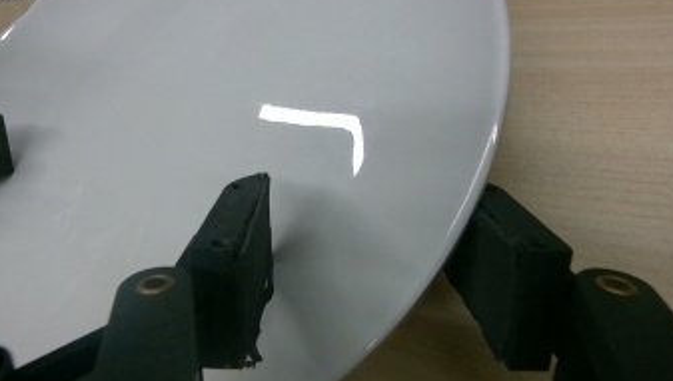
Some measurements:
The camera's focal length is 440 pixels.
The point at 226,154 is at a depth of 14.0cm.
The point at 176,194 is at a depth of 14.2cm.
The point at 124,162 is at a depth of 16.1cm.
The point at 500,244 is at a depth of 7.4cm.
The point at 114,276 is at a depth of 12.9cm.
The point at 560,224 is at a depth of 11.7cm.
